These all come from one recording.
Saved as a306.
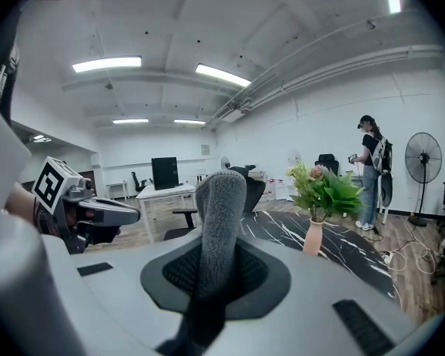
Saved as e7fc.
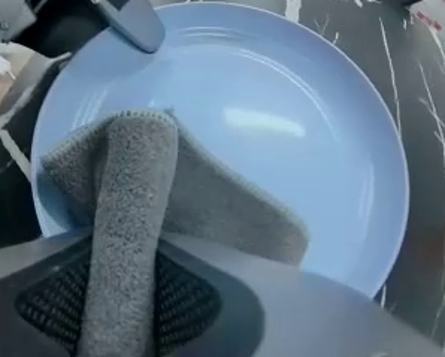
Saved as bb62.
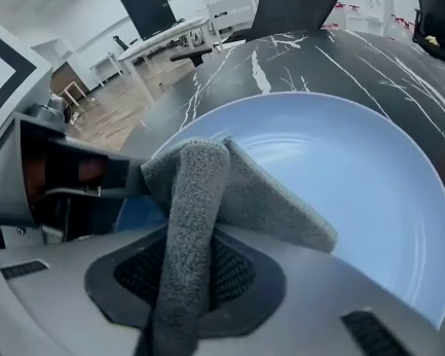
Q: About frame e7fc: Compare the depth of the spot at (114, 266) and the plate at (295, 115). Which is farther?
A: The plate at (295, 115) is the more distant one.
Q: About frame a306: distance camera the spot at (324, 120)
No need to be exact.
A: Roughly 1.9 metres.
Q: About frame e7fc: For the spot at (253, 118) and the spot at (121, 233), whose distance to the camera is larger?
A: The spot at (253, 118) is farther.
